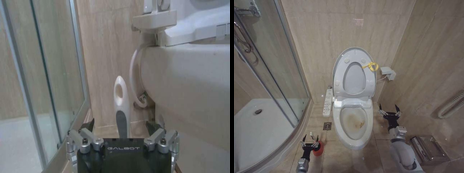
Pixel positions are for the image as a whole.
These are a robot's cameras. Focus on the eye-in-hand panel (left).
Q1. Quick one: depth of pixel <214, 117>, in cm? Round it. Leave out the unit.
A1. 25

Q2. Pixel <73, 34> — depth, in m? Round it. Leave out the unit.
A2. 0.68

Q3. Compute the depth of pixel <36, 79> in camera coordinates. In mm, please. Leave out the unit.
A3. 354

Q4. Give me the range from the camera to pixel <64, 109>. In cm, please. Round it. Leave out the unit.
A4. 55

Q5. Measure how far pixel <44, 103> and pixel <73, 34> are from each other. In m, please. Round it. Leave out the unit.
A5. 0.40

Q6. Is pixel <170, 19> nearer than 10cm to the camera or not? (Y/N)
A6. N

